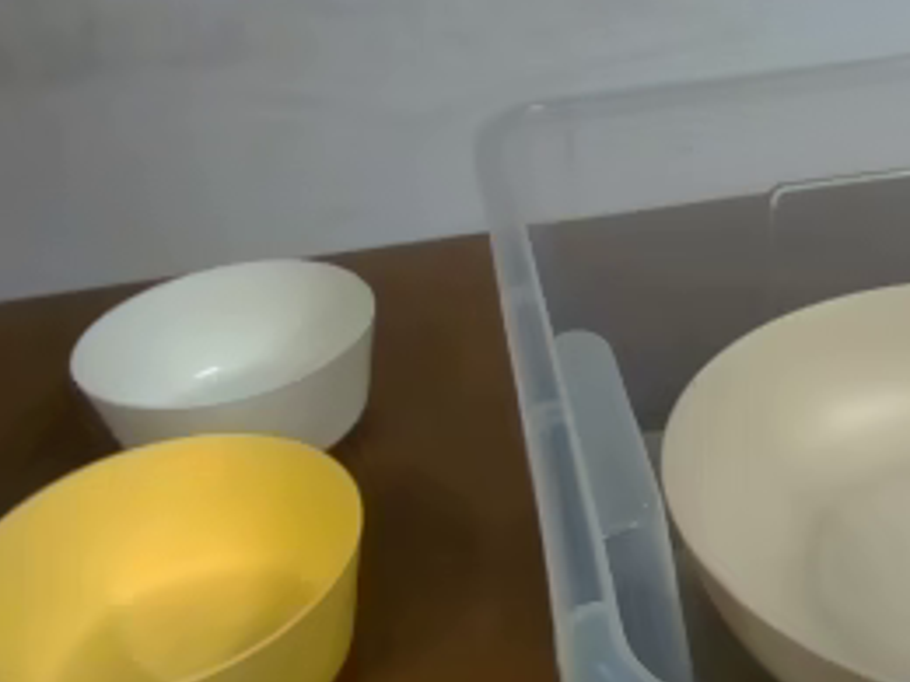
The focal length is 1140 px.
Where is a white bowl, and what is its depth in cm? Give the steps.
Position in the image: (236, 351)
Opposite edges: (75, 353), (369, 353)
Size in the image = 369 - 75 = 294 px
Actual size ~ 12.0 cm
Depth = focal length * actual size / size in the image = 1140 * 12.0 / 294 = 46.5 cm
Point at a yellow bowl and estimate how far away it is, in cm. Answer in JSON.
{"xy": [148, 599], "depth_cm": 37.3}
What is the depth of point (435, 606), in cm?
36.7
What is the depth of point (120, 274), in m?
0.626
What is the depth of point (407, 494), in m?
0.424
